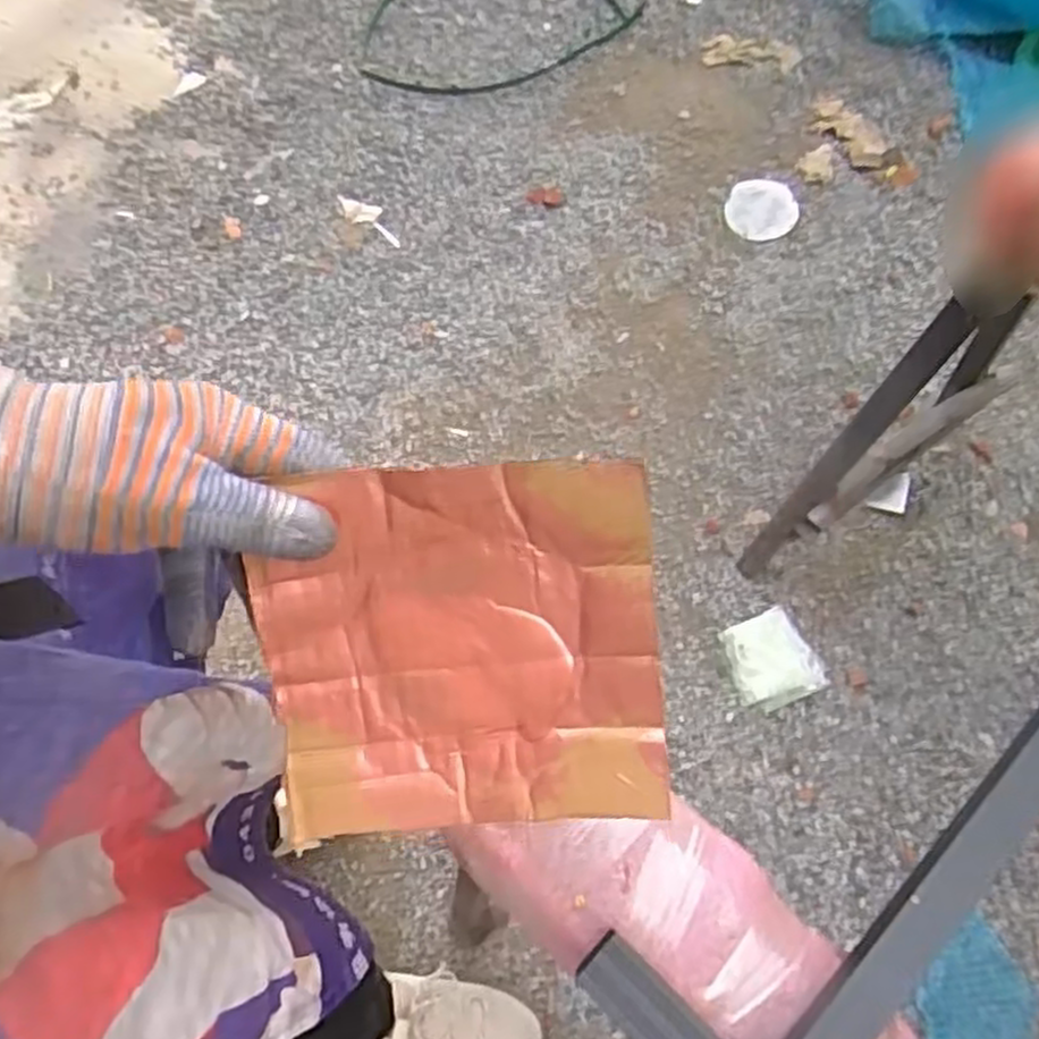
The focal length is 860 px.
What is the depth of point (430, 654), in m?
0.333
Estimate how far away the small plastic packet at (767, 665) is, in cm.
113.1
